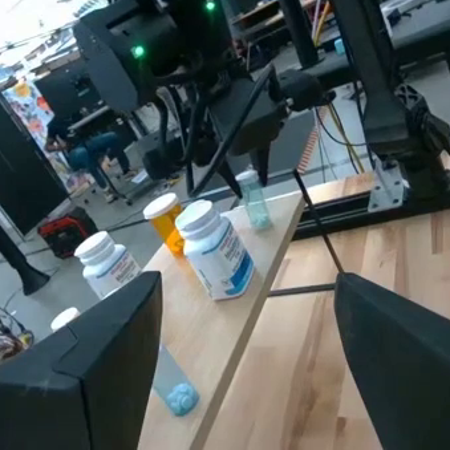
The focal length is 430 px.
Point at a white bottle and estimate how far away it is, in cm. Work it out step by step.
Pixel: (214, 250)
Edge pixels: (189, 206), (240, 295)
Size in pixels = √((240 − 189)² + (295 − 206)²) = 103 px
Actual size ≈ 9.1 cm
Distance from the camera = focal length × actual size / size in pixels = 430 × 9.1 / 103 = 38.0 cm
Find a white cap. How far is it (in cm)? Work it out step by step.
Pixel: (167, 202)
Edge pixels: (143, 214), (177, 197)
Size in pixels = √((177 − 143)² + (214 − 197)²) = 38 px
Actual size ≈ 4.5 cm
Distance from the camera = focal length × actual size / size in pixels = 430 × 4.5 / 38 = 50.9 cm
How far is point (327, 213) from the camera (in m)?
0.701
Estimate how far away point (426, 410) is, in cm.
6.9
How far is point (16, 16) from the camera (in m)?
4.793
